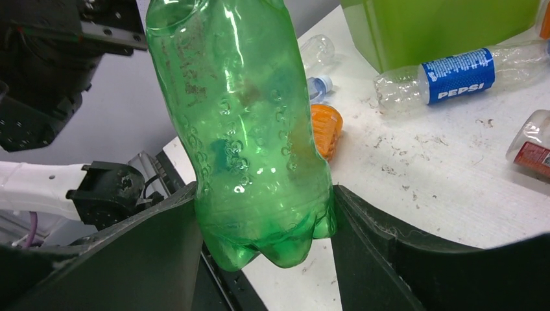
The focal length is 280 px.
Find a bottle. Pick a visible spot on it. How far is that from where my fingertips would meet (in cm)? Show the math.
Where the fingertips would meet: pixel (267, 189), depth ≈ 14.9 cm
Bottle: pixel (253, 129), depth ≈ 9.9 cm
Ahead = object depth - fingertip depth = 9.9 - 14.9 = -5.0 cm
Right of the fingertips ≈ -0.4 cm
Down from the fingertips ≈ -2.7 cm
Distance = √(ahead² + right² + down²) = √((-5.0)² + (-0.4)² + (-2.7)²) = 5.7 cm
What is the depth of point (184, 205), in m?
0.108
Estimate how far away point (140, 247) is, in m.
0.072
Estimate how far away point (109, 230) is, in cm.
8.5
